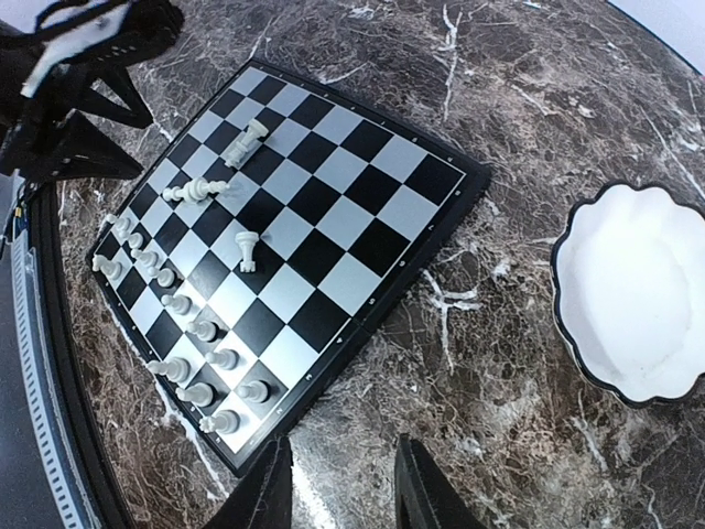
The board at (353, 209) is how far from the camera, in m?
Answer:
Maybe 0.268 m.
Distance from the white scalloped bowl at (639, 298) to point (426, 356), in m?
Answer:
I get 0.156 m.
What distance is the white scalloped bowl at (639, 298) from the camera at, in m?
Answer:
0.201 m or so.
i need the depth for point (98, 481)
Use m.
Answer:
Estimated at 0.277 m.
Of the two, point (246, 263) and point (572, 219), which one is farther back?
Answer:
Farther: point (246, 263)
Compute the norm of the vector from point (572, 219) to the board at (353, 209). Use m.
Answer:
That's roughly 0.149 m.
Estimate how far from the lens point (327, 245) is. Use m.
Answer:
0.265 m.
